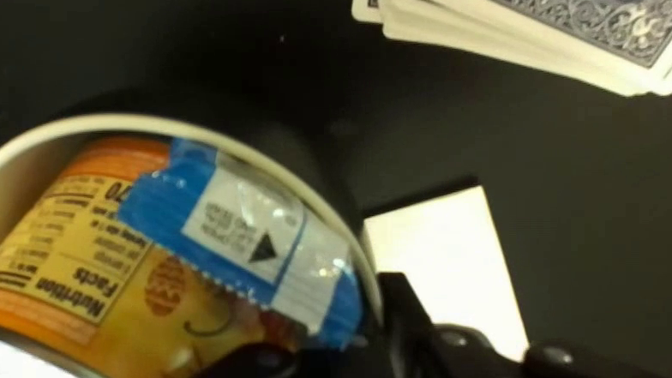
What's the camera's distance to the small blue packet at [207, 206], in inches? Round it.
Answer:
5
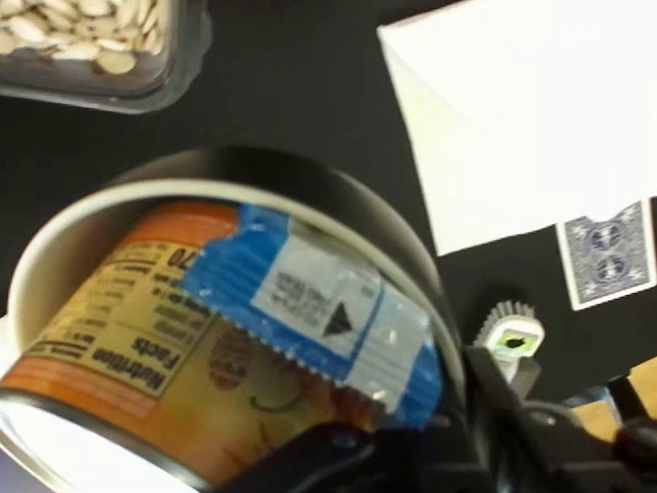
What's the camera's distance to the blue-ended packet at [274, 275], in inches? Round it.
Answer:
5
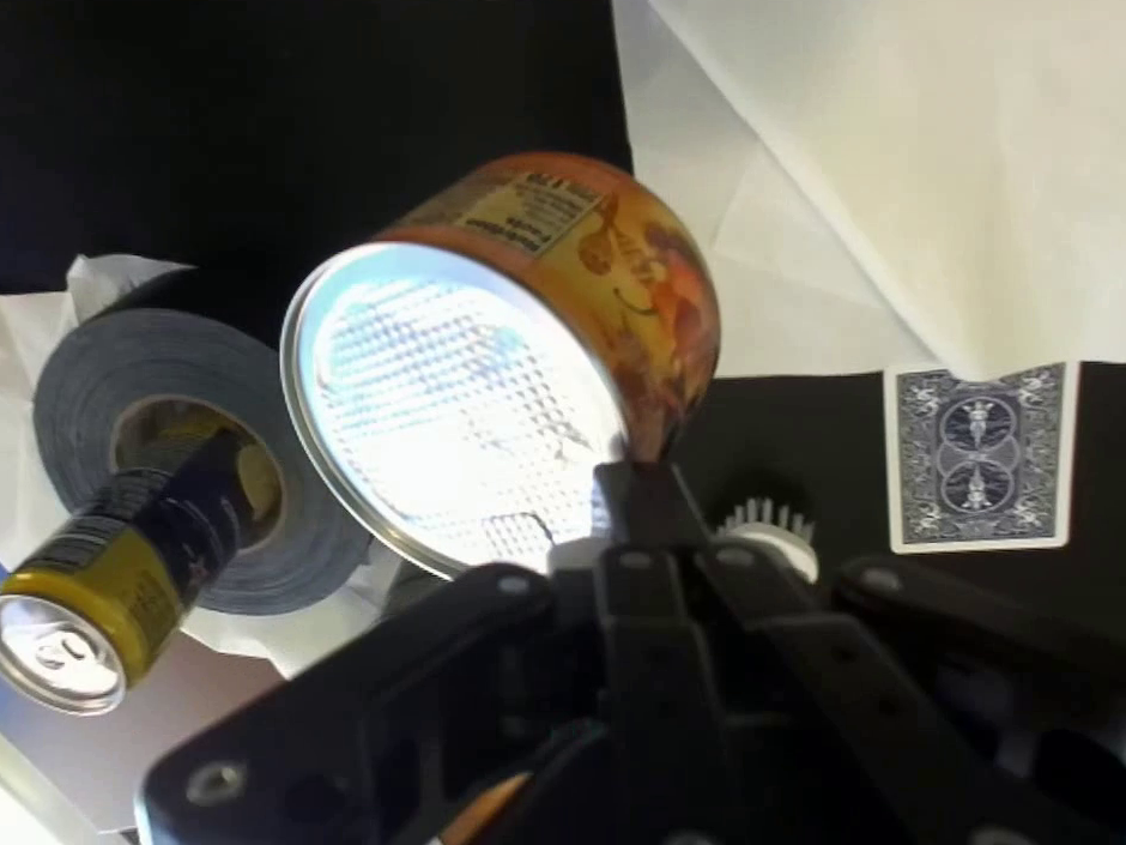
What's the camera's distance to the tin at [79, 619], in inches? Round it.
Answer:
11
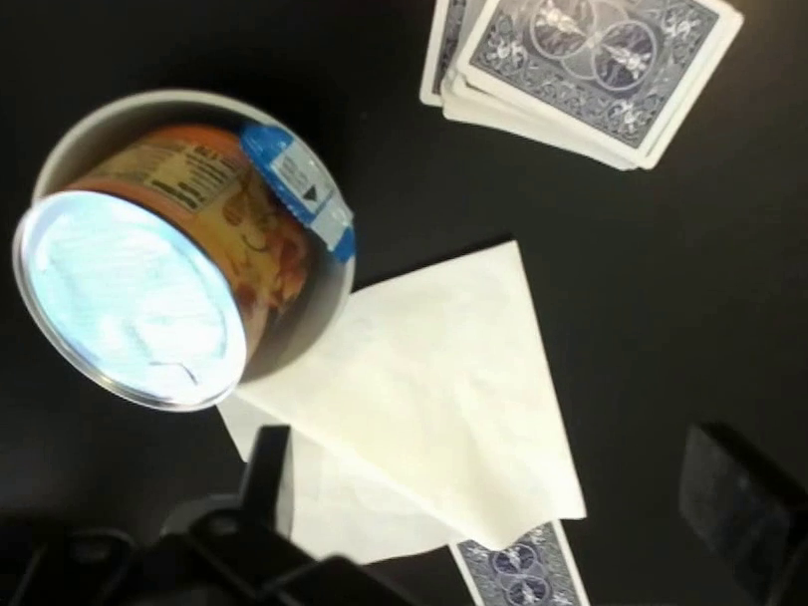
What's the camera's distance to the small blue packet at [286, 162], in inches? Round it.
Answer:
9
